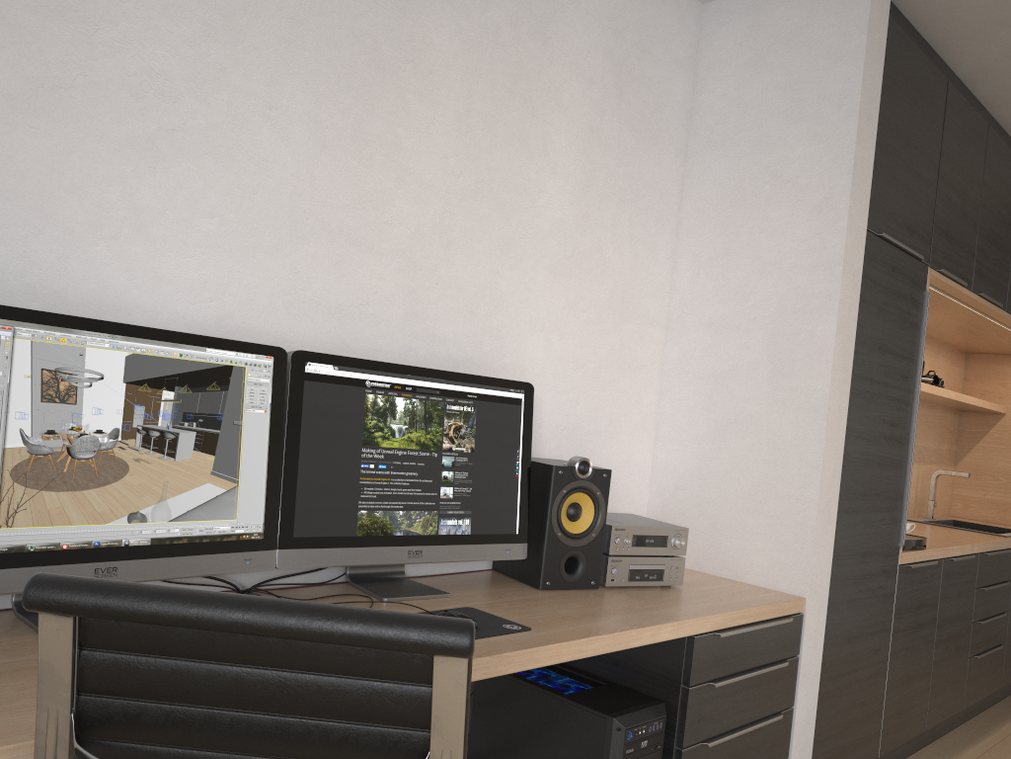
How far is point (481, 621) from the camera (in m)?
1.84
